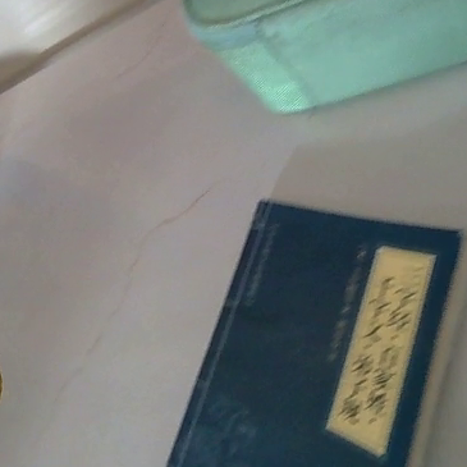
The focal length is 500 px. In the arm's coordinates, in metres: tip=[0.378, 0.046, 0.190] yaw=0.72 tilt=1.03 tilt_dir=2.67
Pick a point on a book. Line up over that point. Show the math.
Book: pixel (312, 402)
Where the gripper would land: (440, 406)
Error right in the image: about -0.060 m
Error up in the image: about 0.003 m
Image right, in the arm's axes = (cos(yaw), sin(yaw)) = (cos(0.72), sin(0.72)) = (0.752, 0.659)
Image up, in the arm's axes = (-sin(yaw), cos(yaw)) = (-0.659, 0.752)
Move = error right * image right + error up * image up = -0.060 * (0.752, 0.659) + 0.003 * (-0.659, 0.752) = (-0.047, -0.037) m
Target = tip + move = (0.378, 0.046) + (-0.047, -0.037) = (0.331, 0.009) m
Distance to move = sqrt((-0.047)^2 + (-0.037)^2) = 0.060 m
Lined up already (within 0.02 m)? 0.060 >= 0.02, so no
